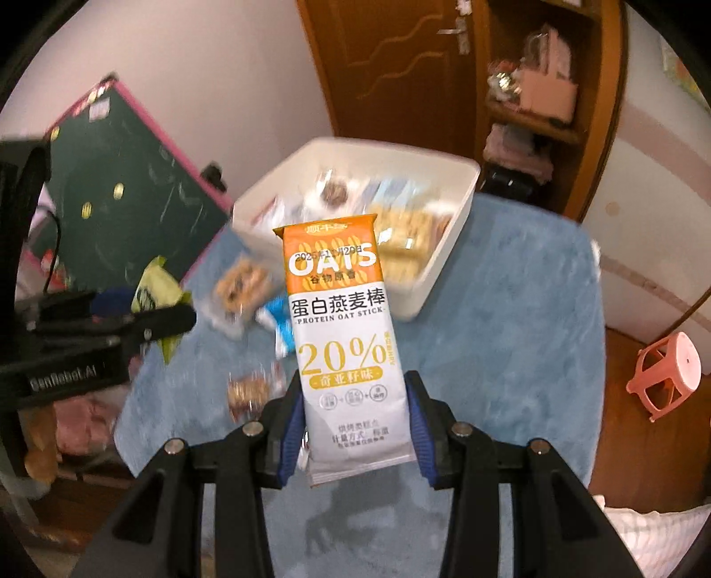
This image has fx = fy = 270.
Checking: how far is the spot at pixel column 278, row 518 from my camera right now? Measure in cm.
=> 22.2 cm
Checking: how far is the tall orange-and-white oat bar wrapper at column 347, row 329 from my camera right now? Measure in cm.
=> 10.8 cm
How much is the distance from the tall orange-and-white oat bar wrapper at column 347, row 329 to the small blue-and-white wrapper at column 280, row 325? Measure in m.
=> 0.228 m
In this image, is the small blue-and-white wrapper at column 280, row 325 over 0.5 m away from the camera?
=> no
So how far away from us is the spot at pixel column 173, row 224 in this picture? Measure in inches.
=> 23.6 in
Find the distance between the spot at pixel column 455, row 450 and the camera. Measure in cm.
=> 7.1 cm
